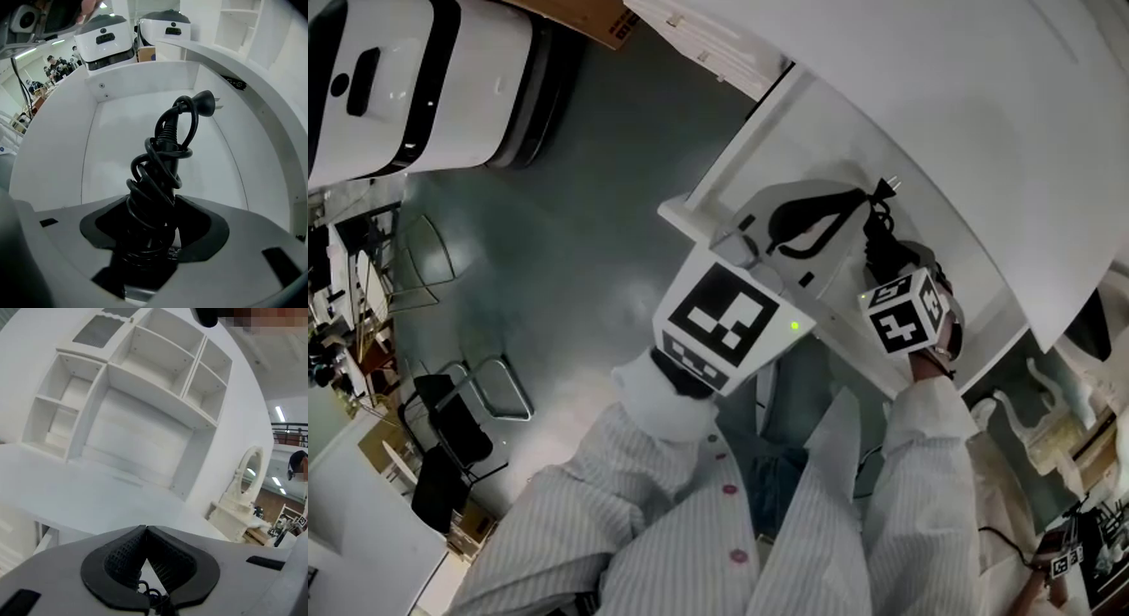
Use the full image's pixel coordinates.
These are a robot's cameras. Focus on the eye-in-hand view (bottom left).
From the lens, pixel (212, 378) is about 63.6 cm away.
In this photo, of pixel (61, 519) and pixel (96, 415), the one closer to the camera is pixel (61, 519).
The estimated depth of pixel (47, 537) from the camera is 13.7 cm.
In camera coordinates, pixel (64, 459) has a depth of 41.4 cm.
The distance from the camera to pixel (232, 457) is 111.4 cm.
The distance from the camera to pixel (198, 507) is 106.8 cm.
distance from pixel (96, 415) to pixel (212, 378) is roughly 78.9 cm
